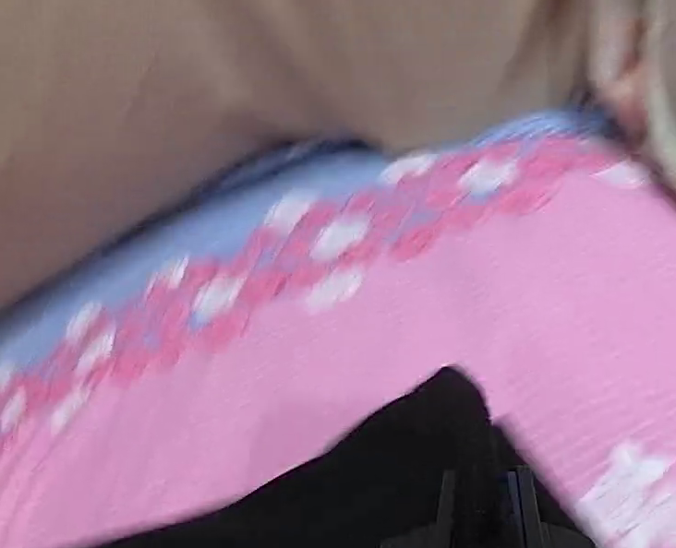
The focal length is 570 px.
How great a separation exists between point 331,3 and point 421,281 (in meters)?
0.204

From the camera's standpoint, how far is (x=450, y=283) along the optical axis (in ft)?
0.913

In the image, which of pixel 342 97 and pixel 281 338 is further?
pixel 342 97

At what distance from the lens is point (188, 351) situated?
324 millimetres

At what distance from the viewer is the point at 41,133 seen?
14.59 inches

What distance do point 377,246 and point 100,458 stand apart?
19.5 centimetres

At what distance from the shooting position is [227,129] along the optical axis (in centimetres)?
43.0

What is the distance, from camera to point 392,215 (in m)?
0.354

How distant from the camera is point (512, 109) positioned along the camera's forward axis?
40.0cm

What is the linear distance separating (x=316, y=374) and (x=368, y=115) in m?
0.224

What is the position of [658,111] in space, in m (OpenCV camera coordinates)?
(0.170, -0.096, 0.275)

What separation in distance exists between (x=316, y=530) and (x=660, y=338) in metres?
0.150

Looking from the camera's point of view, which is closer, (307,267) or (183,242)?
(307,267)

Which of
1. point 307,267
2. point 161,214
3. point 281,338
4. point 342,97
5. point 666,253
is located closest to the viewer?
point 666,253

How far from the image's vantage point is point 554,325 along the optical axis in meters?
0.228

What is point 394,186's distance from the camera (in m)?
0.380

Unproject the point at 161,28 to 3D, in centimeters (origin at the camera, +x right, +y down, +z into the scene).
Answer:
(-12.8, -16.6, 35.6)

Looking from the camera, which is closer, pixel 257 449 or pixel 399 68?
pixel 257 449

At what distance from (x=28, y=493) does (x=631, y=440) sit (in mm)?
314

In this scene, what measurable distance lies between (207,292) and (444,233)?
0.157m

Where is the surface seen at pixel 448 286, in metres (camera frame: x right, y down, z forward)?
(0.053, 0.006, 0.277)

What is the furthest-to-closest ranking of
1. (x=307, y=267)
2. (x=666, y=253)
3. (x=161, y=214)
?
1. (x=161, y=214)
2. (x=307, y=267)
3. (x=666, y=253)

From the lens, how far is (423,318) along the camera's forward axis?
10.45 inches
